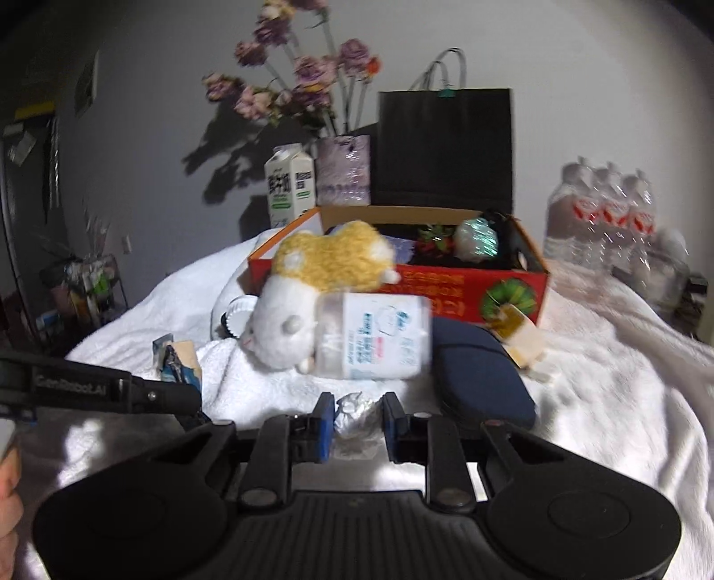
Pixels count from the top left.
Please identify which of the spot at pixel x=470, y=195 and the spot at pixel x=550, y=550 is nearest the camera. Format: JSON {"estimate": "spot at pixel x=550, y=550"}
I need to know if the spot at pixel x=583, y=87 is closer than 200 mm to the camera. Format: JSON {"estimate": false}
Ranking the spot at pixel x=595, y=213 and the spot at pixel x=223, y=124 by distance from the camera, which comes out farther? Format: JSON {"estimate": "spot at pixel x=223, y=124"}
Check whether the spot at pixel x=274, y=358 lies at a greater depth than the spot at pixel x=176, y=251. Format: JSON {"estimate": false}
